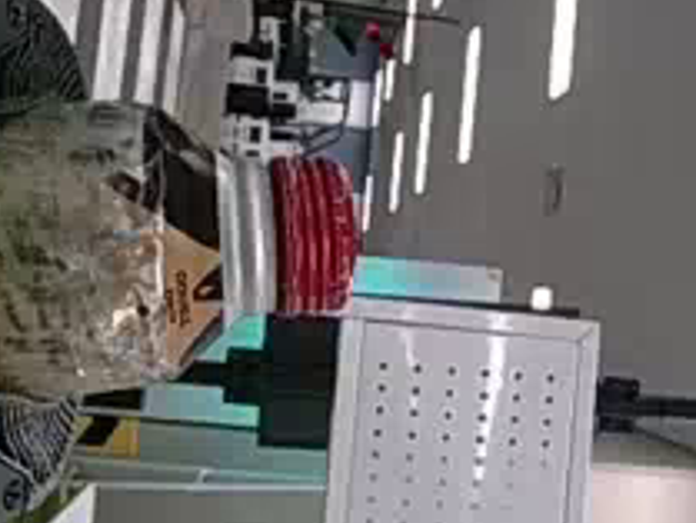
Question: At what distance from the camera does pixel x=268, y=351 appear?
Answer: The camera is 1.46 m from pixel x=268, y=351.

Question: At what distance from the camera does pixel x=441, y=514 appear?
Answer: The camera is 0.52 m from pixel x=441, y=514.

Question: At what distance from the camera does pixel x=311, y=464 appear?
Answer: The camera is 2.19 m from pixel x=311, y=464.

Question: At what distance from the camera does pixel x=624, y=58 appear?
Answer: The camera is 3.61 m from pixel x=624, y=58.

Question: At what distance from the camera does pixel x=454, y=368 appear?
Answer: The camera is 0.53 m from pixel x=454, y=368.

